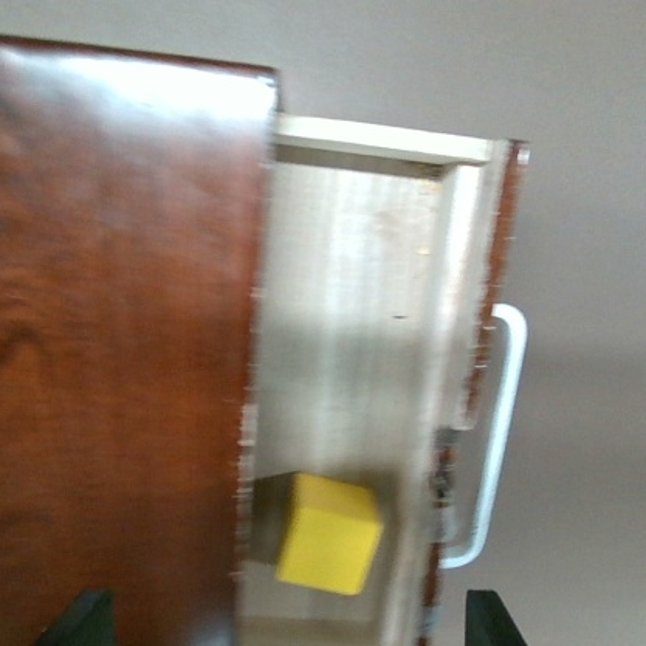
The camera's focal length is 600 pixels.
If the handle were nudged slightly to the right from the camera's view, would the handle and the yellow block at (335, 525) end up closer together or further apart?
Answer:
Further apart.
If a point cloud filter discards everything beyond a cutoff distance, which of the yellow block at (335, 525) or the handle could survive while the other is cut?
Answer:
The yellow block.
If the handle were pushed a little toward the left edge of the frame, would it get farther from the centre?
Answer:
No.
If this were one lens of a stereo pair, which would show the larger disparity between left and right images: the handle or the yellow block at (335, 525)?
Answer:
The yellow block.
